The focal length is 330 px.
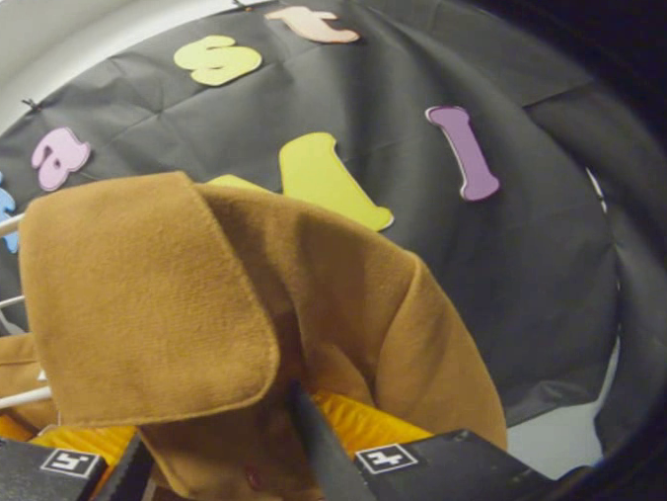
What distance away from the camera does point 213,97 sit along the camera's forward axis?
0.722 m

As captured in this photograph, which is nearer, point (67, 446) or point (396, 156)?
point (67, 446)

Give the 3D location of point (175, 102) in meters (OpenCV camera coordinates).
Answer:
(-0.369, -0.475, 0.724)

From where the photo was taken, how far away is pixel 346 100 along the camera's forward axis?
73.0 cm

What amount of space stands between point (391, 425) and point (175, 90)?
93.3 centimetres

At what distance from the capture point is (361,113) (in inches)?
29.06

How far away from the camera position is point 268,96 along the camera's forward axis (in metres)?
0.726

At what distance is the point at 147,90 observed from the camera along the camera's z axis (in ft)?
2.336

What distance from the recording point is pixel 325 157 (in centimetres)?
75.6

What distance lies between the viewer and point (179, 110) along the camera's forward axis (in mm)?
728

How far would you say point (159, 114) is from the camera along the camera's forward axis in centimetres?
73.0

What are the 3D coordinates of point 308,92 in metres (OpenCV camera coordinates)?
(-0.022, -0.442, 0.724)

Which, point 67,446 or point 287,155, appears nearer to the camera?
point 67,446

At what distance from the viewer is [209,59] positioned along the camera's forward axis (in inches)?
27.73

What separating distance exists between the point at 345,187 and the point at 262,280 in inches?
26.70

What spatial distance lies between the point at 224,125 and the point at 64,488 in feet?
2.768

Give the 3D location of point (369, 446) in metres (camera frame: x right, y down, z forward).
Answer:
(0.018, 0.070, 0.090)

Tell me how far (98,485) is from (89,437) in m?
0.027

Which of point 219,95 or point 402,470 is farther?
point 219,95

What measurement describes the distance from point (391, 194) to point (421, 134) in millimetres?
196

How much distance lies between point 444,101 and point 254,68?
0.488m
